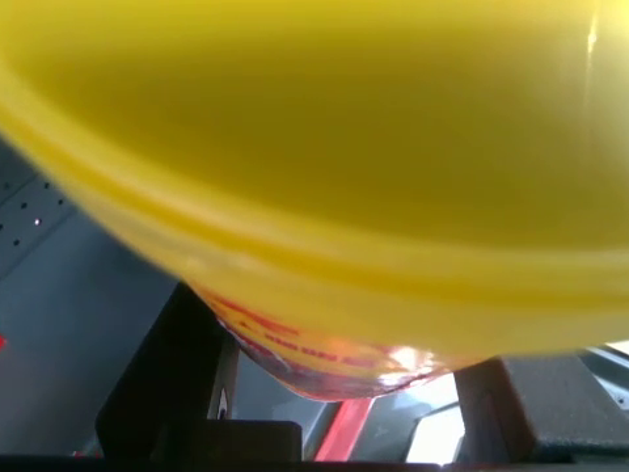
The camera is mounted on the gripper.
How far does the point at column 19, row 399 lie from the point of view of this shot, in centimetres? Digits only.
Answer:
30.7
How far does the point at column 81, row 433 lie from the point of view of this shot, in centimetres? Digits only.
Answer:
29.7
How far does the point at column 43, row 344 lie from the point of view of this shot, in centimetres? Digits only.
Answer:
33.0
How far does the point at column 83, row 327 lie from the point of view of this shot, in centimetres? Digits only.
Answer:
34.0
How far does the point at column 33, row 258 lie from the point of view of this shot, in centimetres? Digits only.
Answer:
37.0
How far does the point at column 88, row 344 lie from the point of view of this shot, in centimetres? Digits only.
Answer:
33.3
